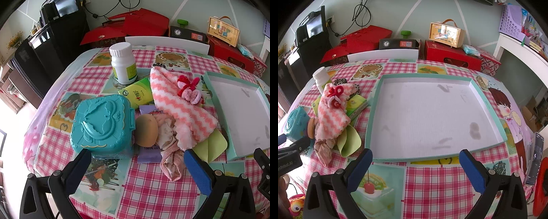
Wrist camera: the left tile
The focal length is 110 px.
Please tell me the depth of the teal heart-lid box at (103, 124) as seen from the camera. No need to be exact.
~12 cm
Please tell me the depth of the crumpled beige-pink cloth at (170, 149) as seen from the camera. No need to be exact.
~14 cm
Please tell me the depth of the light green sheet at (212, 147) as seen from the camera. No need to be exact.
~14 cm
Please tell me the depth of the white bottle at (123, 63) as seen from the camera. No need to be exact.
~23 cm
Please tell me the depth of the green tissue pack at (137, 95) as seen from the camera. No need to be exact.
~21 cm
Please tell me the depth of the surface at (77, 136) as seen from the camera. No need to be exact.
~12 cm
